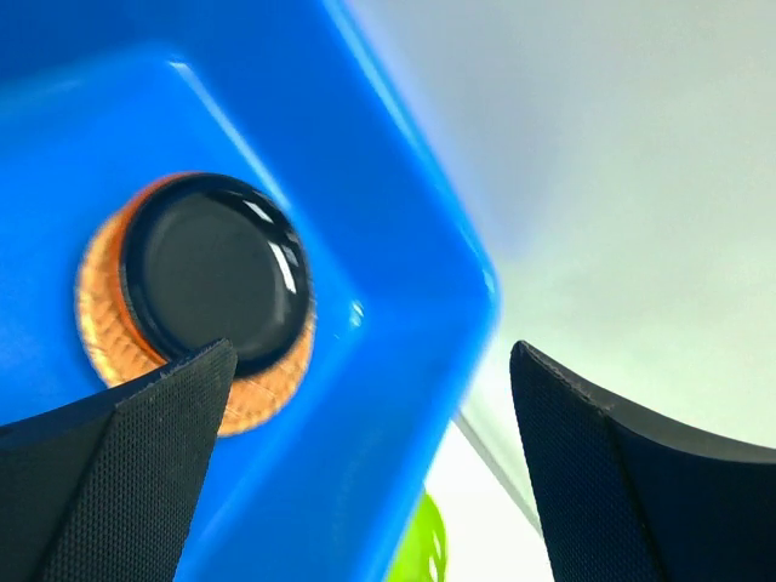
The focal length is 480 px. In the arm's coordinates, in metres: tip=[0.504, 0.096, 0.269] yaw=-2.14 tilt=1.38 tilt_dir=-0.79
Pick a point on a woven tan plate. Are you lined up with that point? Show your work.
Woven tan plate: pixel (123, 357)
Going straight down, the gripper lands at: (90, 420)
Offset right in the image ≈ -0.004 m
Offset up in the image ≈ 0.033 m
Image right, in the arm's axes = (cos(yaw), sin(yaw)) = (cos(-2.14), sin(-2.14)) = (-0.539, -0.842)
Image up, in the arm's axes = (-sin(yaw), cos(yaw)) = (0.842, -0.539)
Move = offset right * image right + offset up * image up = -0.004 * (-0.539, -0.842) + 0.033 * (0.842, -0.539) = (0.030, -0.014) m
Target = tip + move = (0.504, 0.096) + (0.030, -0.014) = (0.534, 0.082) m
Length of the move = sqrt(0.030^2 + (-0.014)^2) = 0.033 m
Lined up (within 0.02 m)? 0.033 >= 0.02, so no
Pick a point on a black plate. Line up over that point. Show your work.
Black plate: pixel (214, 266)
Going straight down, the gripper lands at: (90, 420)
Offset right in the image ≈ 0.037 m
Offset up in the image ≈ 0.106 m
Image right, in the arm's axes = (cos(yaw), sin(yaw)) = (cos(-2.14), sin(-2.14)) = (-0.539, -0.842)
Image up, in the arm's axes = (-sin(yaw), cos(yaw)) = (0.842, -0.539)
Move = offset right * image right + offset up * image up = 0.037 * (-0.539, -0.842) + 0.106 * (0.842, -0.539) = (0.069, -0.088) m
Target = tip + move = (0.504, 0.096) + (0.069, -0.088) = (0.573, 0.008) m
Length of the move = sqrt(0.069^2 + (-0.088)^2) = 0.112 m
Lined up to begin with (within 0.02 m)? 0.112 >= 0.02, so no
